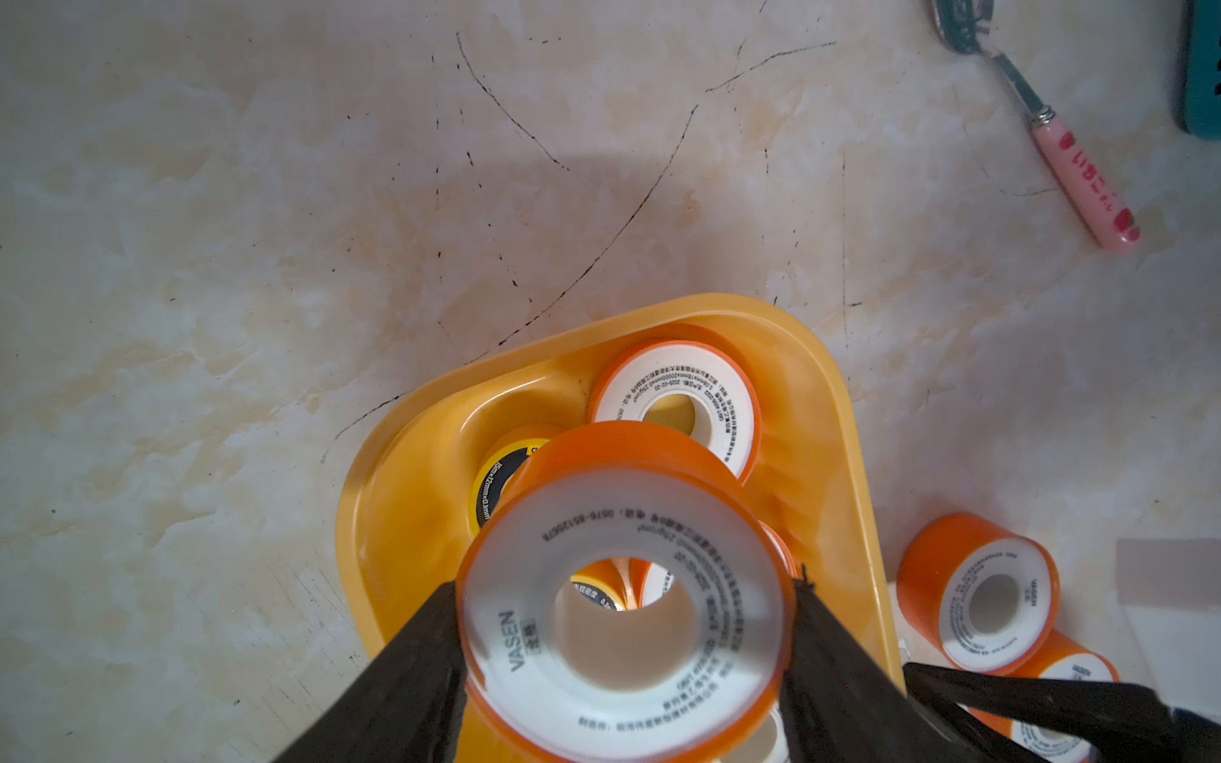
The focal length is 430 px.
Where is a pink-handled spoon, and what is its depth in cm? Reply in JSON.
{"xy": [1066, 165], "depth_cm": 20.3}
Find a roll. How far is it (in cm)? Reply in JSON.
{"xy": [977, 589], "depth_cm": 21.3}
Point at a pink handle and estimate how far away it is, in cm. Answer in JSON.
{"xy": [1100, 205], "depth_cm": 20.5}
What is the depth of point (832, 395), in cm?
13.7
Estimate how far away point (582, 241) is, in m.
0.18
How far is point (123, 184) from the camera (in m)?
0.15
